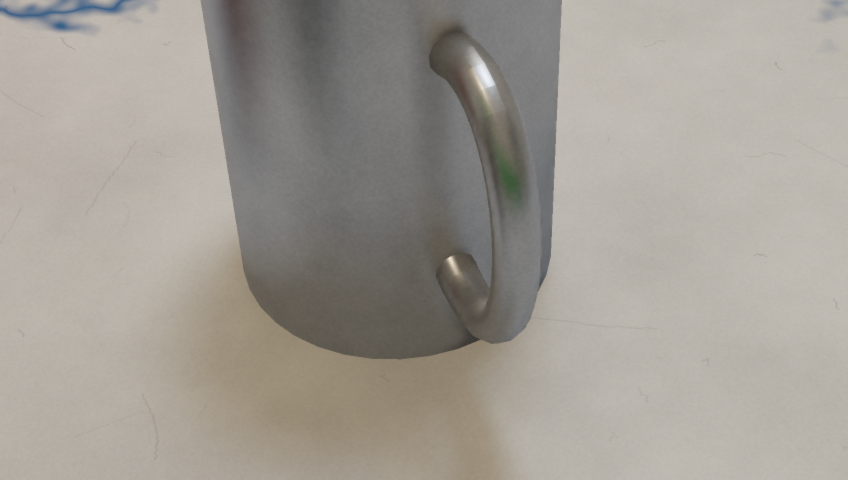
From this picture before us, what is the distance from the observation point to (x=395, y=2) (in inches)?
10.99

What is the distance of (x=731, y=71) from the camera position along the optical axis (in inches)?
16.88

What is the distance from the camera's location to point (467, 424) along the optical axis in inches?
13.12

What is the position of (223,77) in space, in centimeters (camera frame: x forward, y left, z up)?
(31.6, 4.4, 3.6)

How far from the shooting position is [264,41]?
294 mm

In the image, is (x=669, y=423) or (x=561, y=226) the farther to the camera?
(x=561, y=226)

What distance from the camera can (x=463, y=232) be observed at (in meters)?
0.33

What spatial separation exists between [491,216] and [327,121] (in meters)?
0.04

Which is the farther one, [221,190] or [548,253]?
[221,190]

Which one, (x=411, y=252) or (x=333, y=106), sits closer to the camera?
(x=333, y=106)

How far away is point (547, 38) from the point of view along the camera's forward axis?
0.31 m

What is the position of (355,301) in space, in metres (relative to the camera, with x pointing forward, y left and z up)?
(0.336, 0.016, -0.014)

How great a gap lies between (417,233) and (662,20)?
16.3 centimetres

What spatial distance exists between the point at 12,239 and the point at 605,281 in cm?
15.7

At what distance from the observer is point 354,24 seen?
282 mm

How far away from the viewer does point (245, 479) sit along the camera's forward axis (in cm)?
32.4

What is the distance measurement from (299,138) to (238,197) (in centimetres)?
4.2
